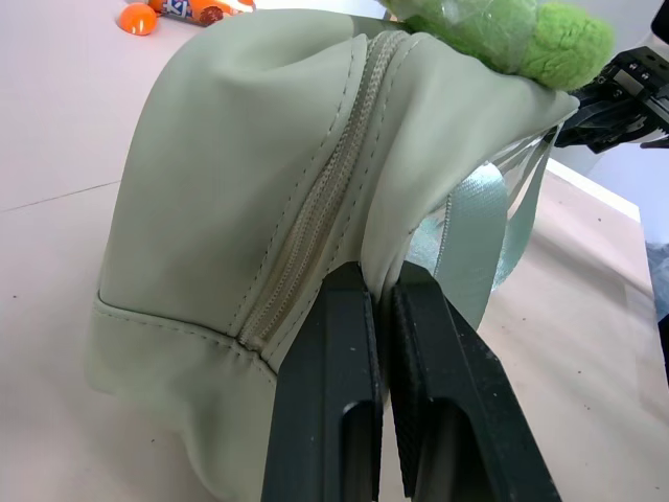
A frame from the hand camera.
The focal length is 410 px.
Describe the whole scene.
A black gripper in the foreground holds a fold of a soft, pale sage-green bag with a zipper and shiny straps. A fuzzy bright green object is at the top, with some orange items in the upper left, and part of another black robotic device is visible at the right. Everything is set around a pale, slightly pinkish tabletop marked with small dark specks.
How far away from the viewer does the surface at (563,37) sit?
Approx. 4.2 in.
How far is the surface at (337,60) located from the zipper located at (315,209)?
Approx. 1.4 in.
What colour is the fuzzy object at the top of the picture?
Bright green
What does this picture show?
A black two-fingered gripper is pinching a pale green bag with a zipper over a light-coloured table.
